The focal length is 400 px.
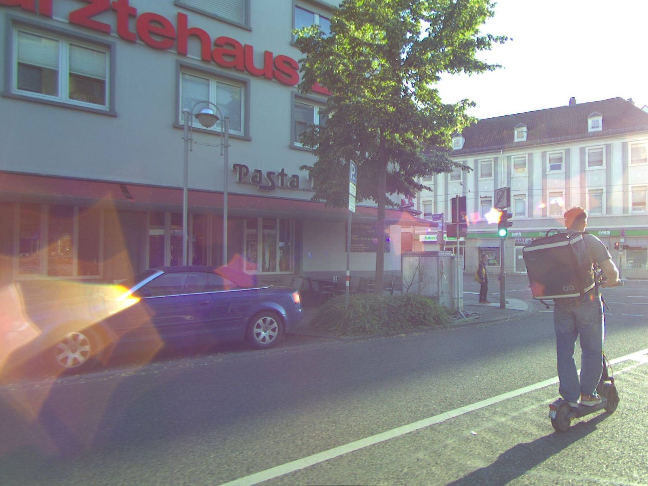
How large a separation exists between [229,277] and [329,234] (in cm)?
662

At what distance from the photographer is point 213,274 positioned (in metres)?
7.54

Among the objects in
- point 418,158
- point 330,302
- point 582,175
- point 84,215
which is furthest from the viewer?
point 582,175

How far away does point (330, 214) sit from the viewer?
10744 mm

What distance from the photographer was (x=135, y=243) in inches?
392

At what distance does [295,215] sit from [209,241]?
8.69ft

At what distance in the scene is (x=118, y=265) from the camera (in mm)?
9784

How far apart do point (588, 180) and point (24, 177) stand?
37194 millimetres

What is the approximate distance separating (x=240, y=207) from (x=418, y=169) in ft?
15.7

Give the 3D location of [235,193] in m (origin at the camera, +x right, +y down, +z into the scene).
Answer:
(-2.39, -1.29, 11.04)

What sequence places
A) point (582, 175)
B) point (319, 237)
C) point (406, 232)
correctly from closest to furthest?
point (319, 237), point (582, 175), point (406, 232)

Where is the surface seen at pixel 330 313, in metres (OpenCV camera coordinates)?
(0.14, 1.39, 8.18)

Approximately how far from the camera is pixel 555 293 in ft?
9.95

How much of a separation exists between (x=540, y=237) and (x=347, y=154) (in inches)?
276

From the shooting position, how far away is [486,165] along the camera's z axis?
1461 inches

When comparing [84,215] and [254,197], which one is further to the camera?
[84,215]

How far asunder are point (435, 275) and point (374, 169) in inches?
120

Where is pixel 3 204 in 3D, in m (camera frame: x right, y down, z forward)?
(-6.64, -0.76, 8.63)

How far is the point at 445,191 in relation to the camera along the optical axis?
39.0 m

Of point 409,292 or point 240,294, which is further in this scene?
point 409,292

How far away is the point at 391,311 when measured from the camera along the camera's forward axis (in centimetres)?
843

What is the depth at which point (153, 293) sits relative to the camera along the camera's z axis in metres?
5.96

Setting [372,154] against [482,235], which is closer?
[372,154]
